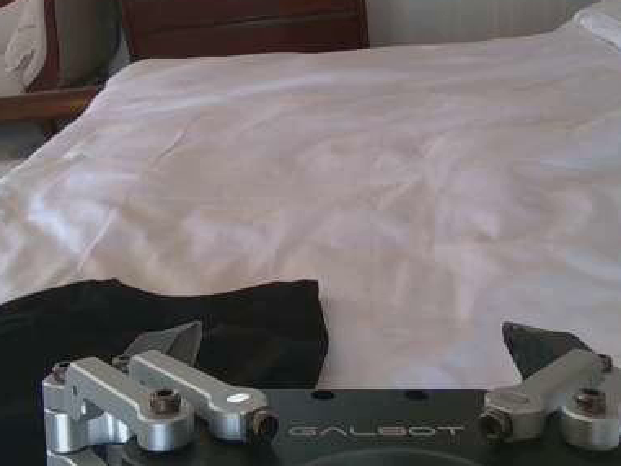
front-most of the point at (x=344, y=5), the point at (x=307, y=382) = point at (x=307, y=382)
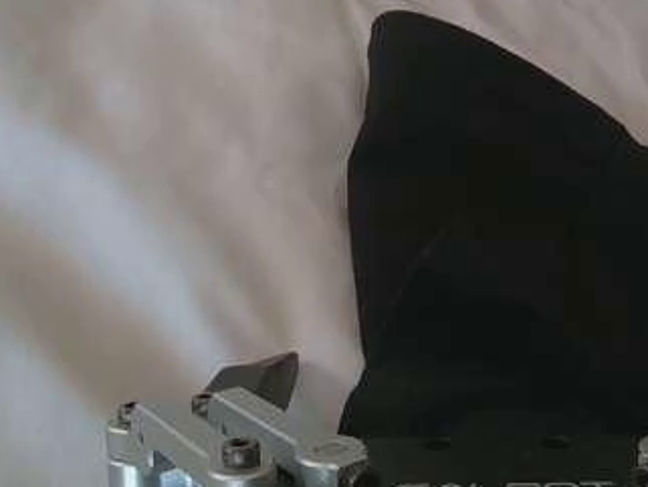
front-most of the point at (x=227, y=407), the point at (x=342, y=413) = point at (x=227, y=407)
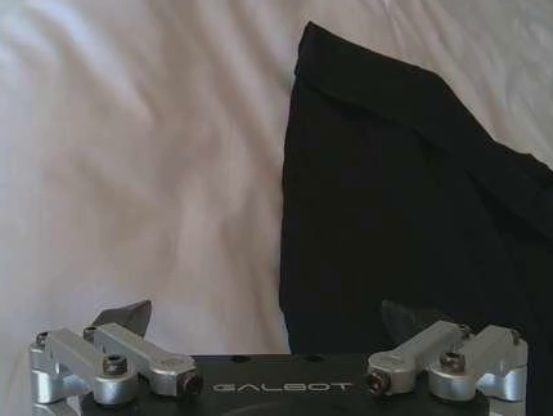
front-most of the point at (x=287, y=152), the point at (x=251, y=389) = point at (x=251, y=389)
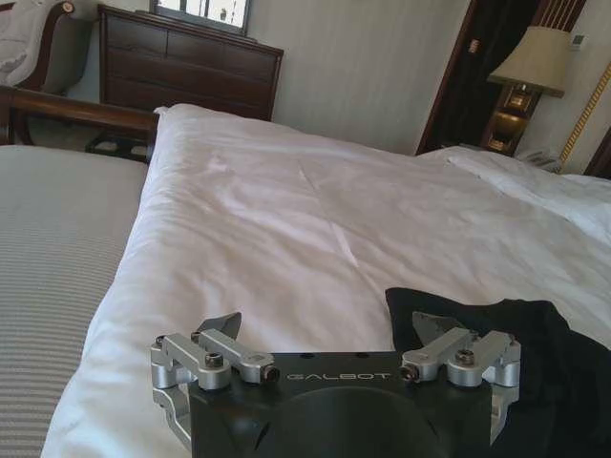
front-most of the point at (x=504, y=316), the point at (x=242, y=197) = point at (x=504, y=316)
